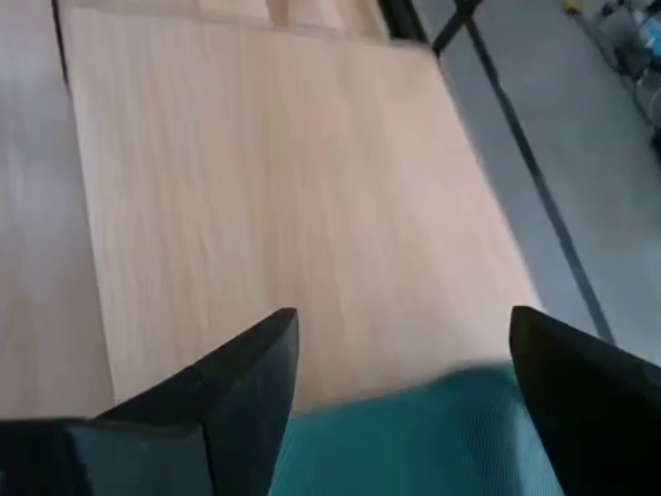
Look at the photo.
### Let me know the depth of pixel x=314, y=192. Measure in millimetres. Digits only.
202

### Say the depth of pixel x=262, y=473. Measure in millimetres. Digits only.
83

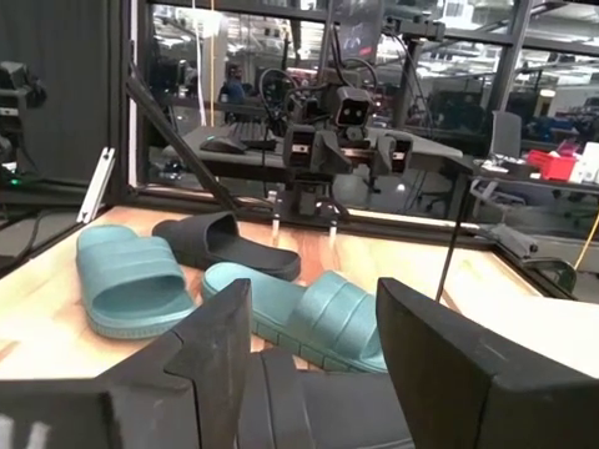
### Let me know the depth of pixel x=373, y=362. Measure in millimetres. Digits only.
367

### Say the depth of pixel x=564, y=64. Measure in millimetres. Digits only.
3543

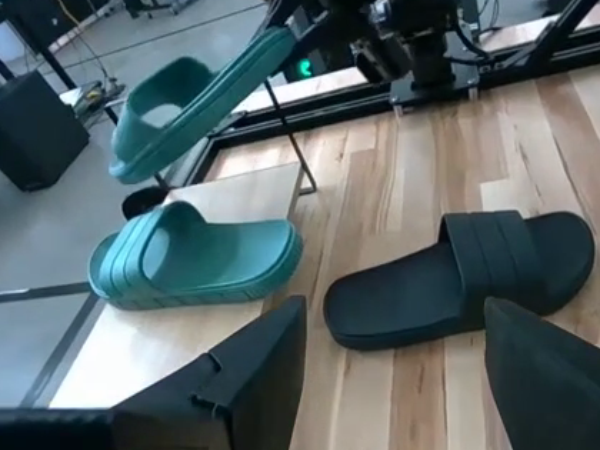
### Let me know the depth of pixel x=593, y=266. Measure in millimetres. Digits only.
369

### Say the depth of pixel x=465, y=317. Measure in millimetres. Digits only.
359

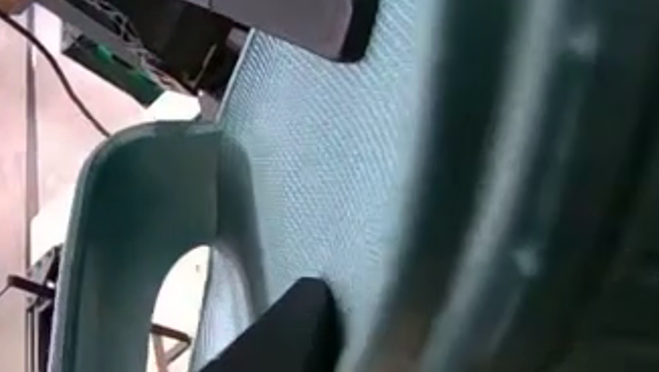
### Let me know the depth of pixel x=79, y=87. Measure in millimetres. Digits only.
3333

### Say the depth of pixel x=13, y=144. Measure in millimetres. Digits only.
3481

